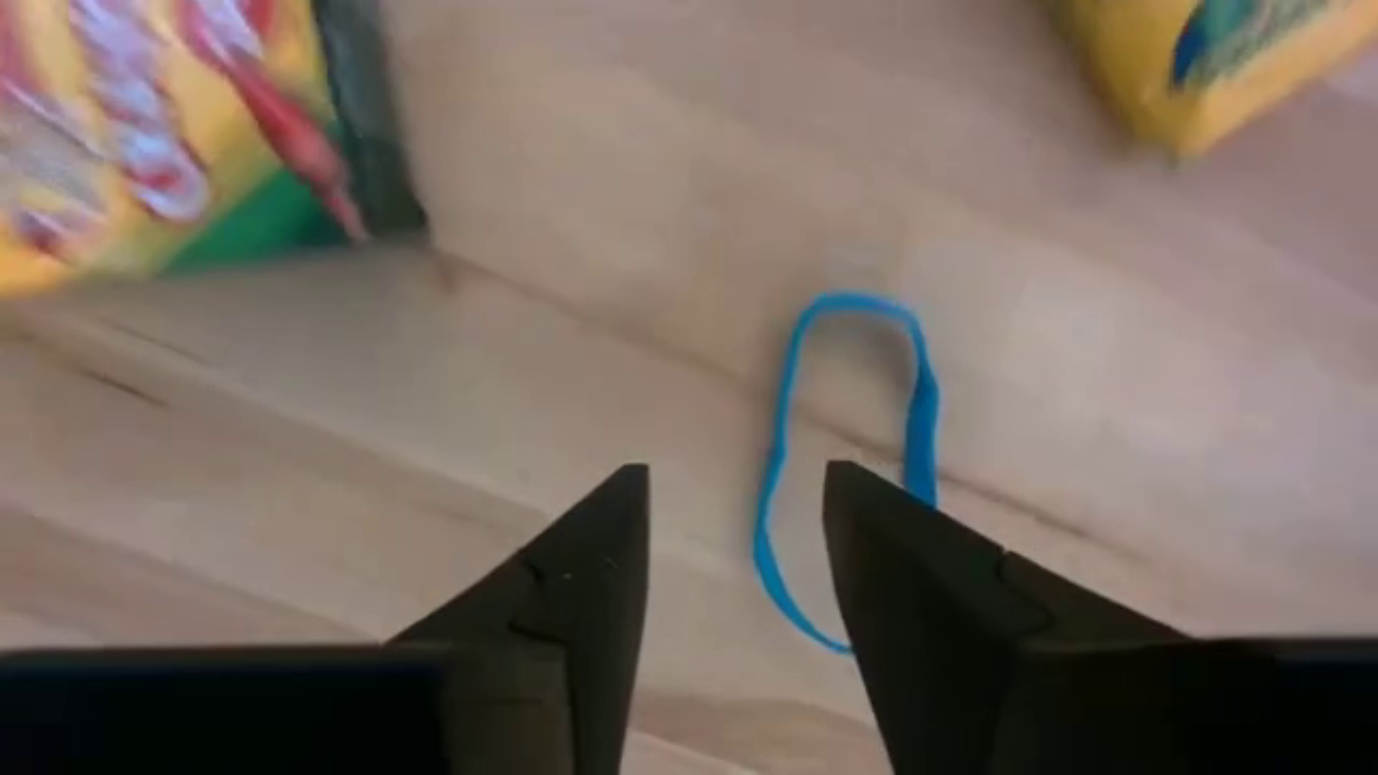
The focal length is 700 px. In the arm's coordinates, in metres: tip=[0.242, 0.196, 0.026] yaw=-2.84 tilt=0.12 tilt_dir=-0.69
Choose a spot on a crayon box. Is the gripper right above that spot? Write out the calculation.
Crayon box: at (160, 141)
Going straight down, the gripper lands at: (749, 425)
Gap right in the picture ≈ -0.094 m
Gap up in the picture ≈ 0.054 m
Picture right, in the arm's axes = (cos(yaw), sin(yaw)) = (cos(-2.84), sin(-2.84)) = (-0.955, -0.297)
Picture up, in the arm's axes = (-sin(yaw), cos(yaw)) = (0.297, -0.955)
Move = gap right × picture right + gap up × picture up = -0.094 × (-0.955, -0.297) + 0.054 × (0.297, -0.955) = (0.106, -0.024) m
Goal = tip + move = (0.242, 0.196) + (0.106, -0.024) = (0.348, 0.172) m
Distance to move = √(0.106² + (-0.024)²) = 0.109 m
Lined up (within 0.02 m)? 0.109 ≥ 0.02, so no
